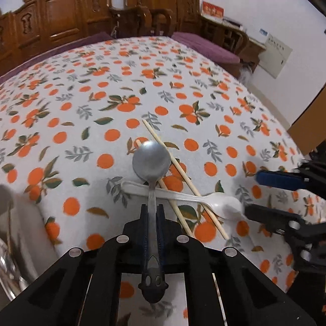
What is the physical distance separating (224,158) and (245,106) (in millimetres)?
182

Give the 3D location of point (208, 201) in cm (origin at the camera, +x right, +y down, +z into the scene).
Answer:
(5.4, 4.5, 17.2)

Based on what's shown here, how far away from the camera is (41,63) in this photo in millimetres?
297

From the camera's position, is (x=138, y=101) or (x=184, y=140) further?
(x=138, y=101)

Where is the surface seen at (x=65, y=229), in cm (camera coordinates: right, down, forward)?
(-10.4, 7.1, 13.0)

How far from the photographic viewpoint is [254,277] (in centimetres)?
4.6

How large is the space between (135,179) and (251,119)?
0.889 feet

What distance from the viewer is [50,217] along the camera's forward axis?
0.131 m

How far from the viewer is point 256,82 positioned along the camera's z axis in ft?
4.322

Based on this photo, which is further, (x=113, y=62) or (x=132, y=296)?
(x=113, y=62)

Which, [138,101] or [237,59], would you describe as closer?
[138,101]

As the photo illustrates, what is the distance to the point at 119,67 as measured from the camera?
11.52 inches

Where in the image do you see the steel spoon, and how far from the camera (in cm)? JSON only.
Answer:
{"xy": [151, 163], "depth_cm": 16.8}

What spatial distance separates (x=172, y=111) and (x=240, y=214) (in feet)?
0.596

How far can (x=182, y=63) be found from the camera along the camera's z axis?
0.352m

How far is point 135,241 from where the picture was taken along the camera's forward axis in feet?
0.258

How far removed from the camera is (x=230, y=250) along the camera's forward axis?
0.067 m
